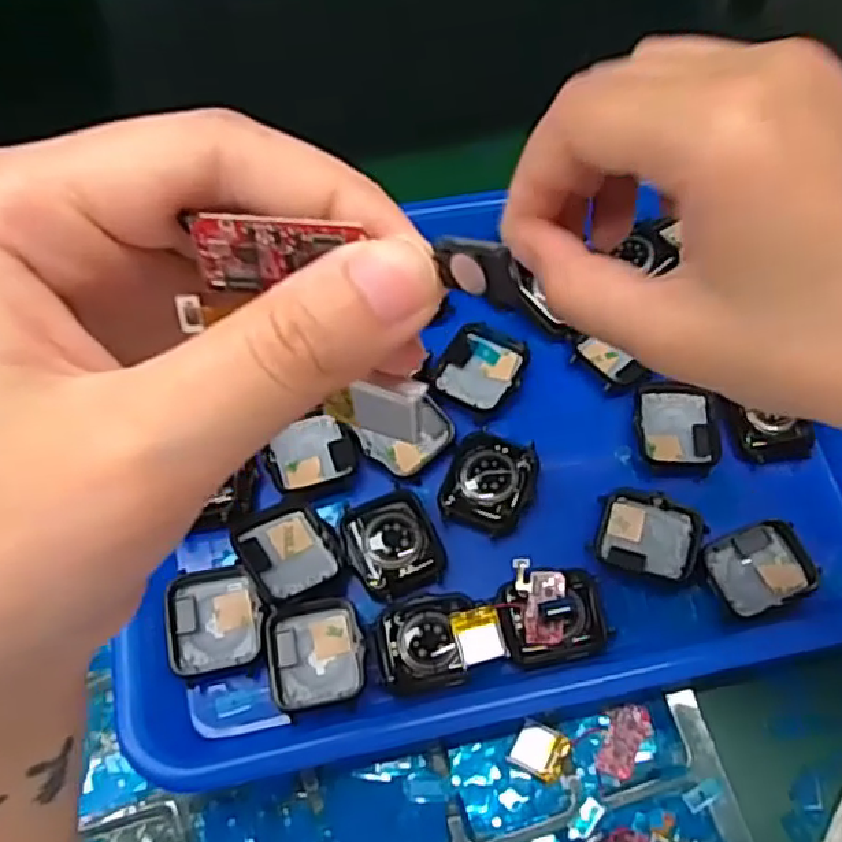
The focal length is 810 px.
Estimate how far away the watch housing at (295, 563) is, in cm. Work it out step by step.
Endpoints: (268, 512), (319, 595)
Physical span ≈ 4.0 cm
Apparent span = sqrt((319 - 268)^2 + (595 - 512)^2) = 97 px
Distance from the camera = focal length * physical span / apparent span = 810 * 4.0 / 97 = 33.4 cm
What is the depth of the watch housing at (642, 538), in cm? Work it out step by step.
Endpoints: (598, 526), (701, 550)
Physical span ≈ 4.5 cm
Apparent span = sqrt((701 - 598)^2 + (550 - 526)^2) = 106 px
Distance from the camera = focal length * physical span / apparent span = 810 * 4.5 / 106 = 34.4 cm
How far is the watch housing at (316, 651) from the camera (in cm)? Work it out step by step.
Endpoints: (313, 604), (313, 711)
Physical span ≈ 4.2 cm
Apparent span = 711 - 604 = 107 px
Distance from the camera = focal length * physical span / apparent span = 810 * 4.2 / 107 = 31.8 cm
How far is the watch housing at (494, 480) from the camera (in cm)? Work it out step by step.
Endpoints: (506, 440), (472, 529)
Physical span ≈ 4.1 cm
Apparent span = sqrt((506 - 472)^2 + (529 - 440)^2) = 95 px
Distance from the camera = focal length * physical span / apparent span = 810 * 4.1 / 95 = 35.0 cm
